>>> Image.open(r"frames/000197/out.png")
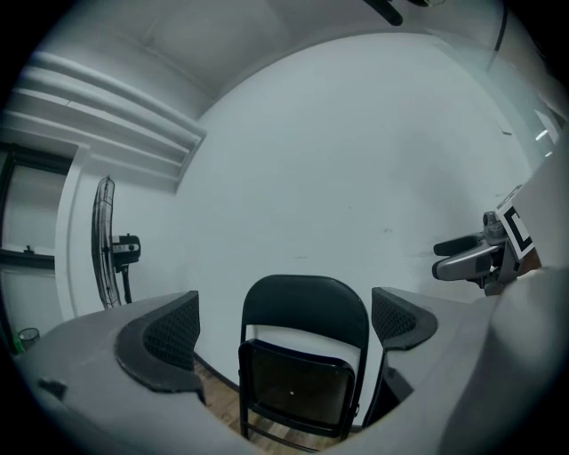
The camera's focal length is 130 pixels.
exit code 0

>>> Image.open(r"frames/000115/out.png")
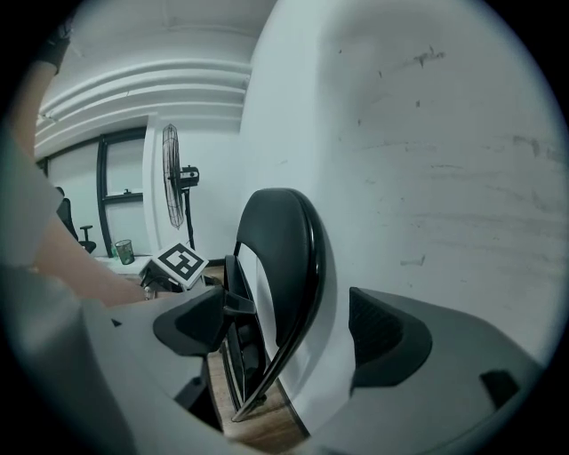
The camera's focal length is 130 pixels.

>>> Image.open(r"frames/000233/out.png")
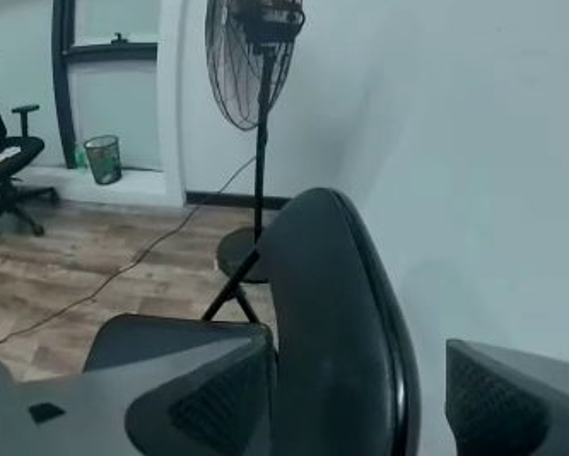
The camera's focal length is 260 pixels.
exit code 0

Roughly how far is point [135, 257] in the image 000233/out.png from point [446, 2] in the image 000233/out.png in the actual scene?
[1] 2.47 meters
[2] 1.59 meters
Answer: [2]
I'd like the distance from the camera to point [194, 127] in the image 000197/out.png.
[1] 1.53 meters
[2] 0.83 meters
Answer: [2]
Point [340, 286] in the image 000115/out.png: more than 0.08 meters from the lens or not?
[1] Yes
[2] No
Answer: [1]
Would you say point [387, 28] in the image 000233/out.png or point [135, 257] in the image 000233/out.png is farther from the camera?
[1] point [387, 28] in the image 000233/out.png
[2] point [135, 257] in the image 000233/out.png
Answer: [2]
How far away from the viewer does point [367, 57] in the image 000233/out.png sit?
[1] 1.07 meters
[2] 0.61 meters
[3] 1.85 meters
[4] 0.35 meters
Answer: [1]
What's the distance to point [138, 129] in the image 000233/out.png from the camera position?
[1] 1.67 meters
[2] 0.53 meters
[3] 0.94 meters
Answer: [1]
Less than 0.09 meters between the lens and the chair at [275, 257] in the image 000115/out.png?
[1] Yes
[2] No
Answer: [2]
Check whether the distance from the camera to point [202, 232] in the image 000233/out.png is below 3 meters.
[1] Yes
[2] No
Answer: [1]
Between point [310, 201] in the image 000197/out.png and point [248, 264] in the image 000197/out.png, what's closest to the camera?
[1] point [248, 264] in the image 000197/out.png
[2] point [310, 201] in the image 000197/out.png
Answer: [2]
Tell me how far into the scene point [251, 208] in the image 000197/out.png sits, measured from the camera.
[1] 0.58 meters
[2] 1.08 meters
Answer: [1]
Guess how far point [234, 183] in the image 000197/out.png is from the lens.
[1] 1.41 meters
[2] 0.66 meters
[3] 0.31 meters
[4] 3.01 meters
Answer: [2]
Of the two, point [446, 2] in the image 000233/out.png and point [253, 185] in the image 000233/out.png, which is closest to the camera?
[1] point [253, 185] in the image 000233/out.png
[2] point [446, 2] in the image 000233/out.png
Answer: [2]
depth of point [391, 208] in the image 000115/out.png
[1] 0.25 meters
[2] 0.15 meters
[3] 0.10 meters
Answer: [3]
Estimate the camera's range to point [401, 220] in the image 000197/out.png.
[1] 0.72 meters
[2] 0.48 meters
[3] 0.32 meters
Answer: [3]
